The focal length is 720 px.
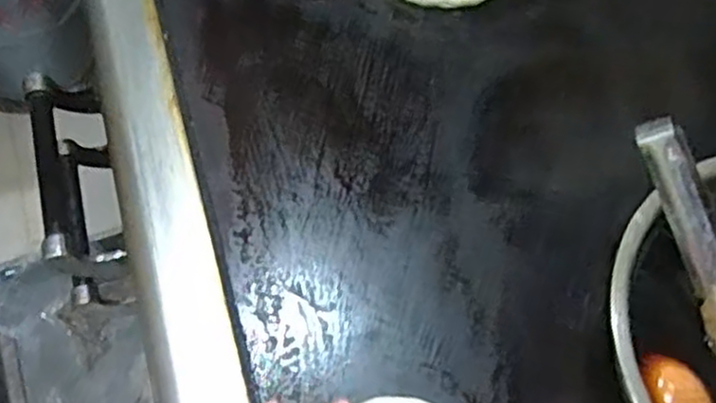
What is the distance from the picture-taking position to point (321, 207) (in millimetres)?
577

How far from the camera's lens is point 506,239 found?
582 millimetres

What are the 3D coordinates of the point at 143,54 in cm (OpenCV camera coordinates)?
(-18.8, -12.9, 61.0)

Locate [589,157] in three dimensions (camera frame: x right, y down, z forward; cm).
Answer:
(18.9, -3.7, 62.4)

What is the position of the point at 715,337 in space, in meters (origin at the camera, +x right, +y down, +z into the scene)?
(0.218, 0.082, 0.480)

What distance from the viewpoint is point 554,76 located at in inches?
25.91

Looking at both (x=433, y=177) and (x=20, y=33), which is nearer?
(x=433, y=177)

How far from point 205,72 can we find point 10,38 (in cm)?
98.5

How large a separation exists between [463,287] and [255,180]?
0.595 ft

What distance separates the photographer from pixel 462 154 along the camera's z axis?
0.612 meters

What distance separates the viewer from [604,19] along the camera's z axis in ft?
2.278

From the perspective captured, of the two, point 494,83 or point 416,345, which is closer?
point 416,345

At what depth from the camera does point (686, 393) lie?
0.467 m

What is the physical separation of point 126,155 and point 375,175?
0.206m

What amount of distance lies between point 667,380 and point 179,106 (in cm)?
40.6

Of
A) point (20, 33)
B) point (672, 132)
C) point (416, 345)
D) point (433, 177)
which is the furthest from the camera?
point (20, 33)

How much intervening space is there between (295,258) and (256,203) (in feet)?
0.181

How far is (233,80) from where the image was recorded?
24.28 inches

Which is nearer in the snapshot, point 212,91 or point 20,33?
point 212,91

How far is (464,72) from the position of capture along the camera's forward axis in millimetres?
652

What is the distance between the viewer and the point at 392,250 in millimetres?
566

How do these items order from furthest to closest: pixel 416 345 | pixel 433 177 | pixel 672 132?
pixel 433 177 > pixel 416 345 > pixel 672 132

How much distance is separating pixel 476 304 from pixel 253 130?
22.5 cm
